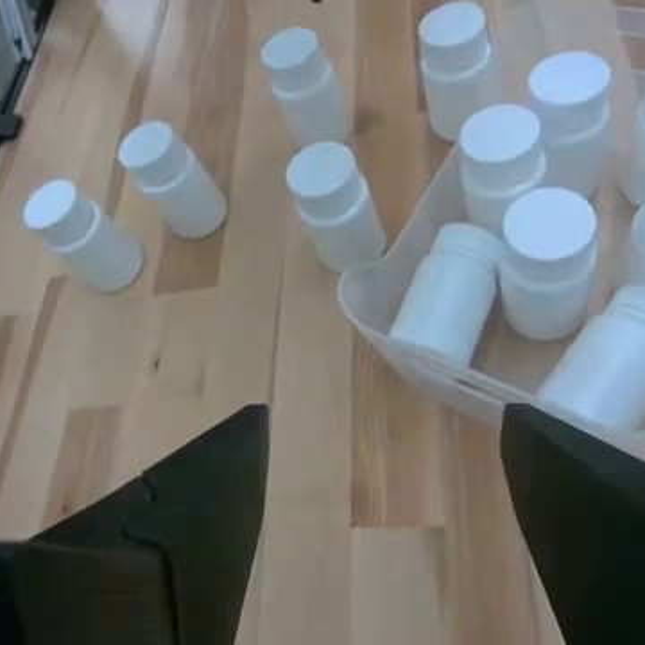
Hey, how wide's the bottle at (156, 154), in inches?
~1.4 inches
How far off is the white cap at (466, 34) from whoever took this picture, in inches?
~11.9 inches
What is the longest measurement of the bottle at (156, 154), in inches?
~2.9 inches
